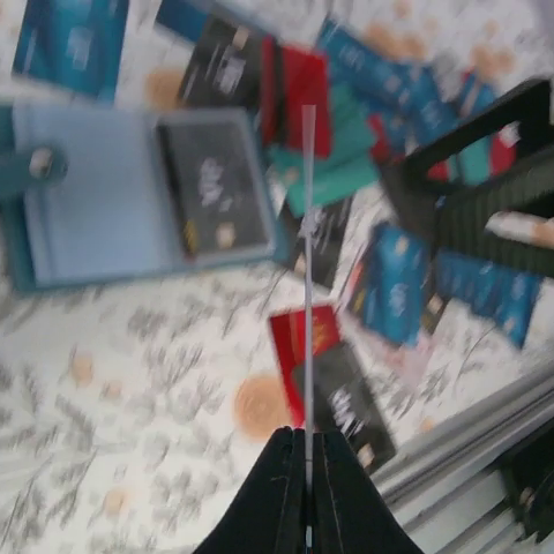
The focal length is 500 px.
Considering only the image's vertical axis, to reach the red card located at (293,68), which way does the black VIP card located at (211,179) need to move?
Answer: Up.
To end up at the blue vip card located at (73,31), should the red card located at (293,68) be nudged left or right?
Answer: Left.
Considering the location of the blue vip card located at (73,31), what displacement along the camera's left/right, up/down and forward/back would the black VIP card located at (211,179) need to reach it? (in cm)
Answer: Left 8.0 centimeters, up 8.6 centimeters and back 1.1 centimeters.
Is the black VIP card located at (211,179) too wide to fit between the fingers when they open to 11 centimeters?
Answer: No.
